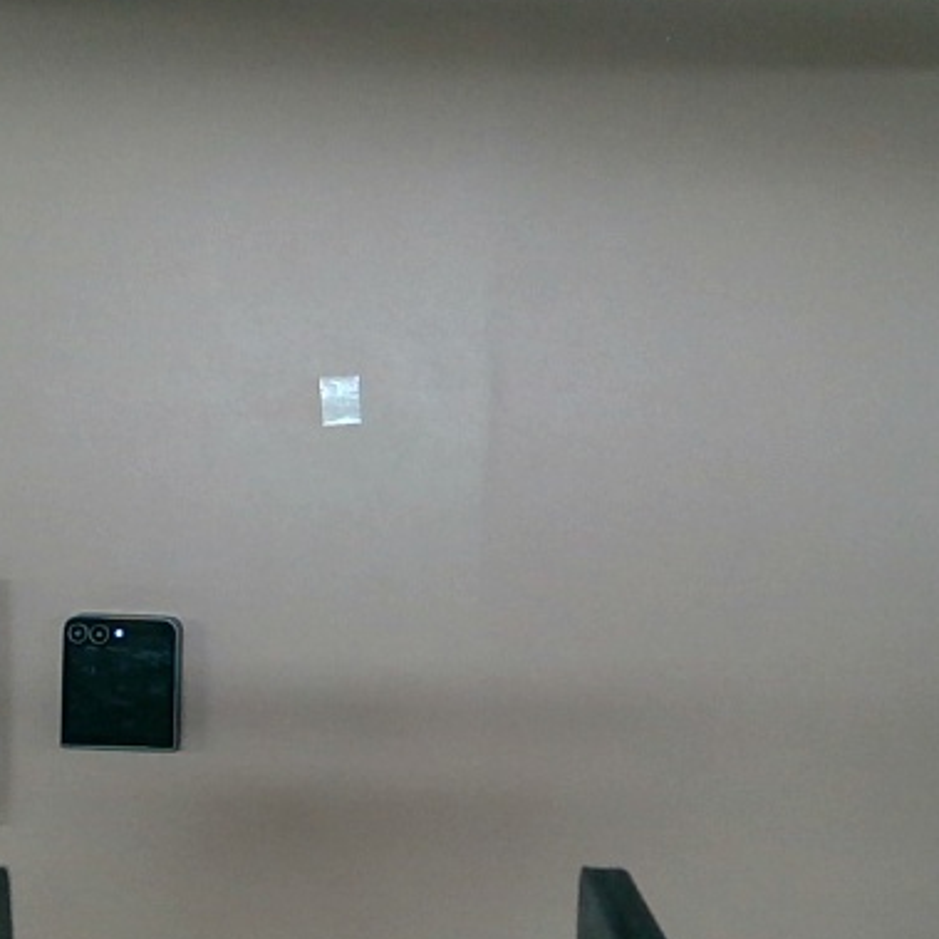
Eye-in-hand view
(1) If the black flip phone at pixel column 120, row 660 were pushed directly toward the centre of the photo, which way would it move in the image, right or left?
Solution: right
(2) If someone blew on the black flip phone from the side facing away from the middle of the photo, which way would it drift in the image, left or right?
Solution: right
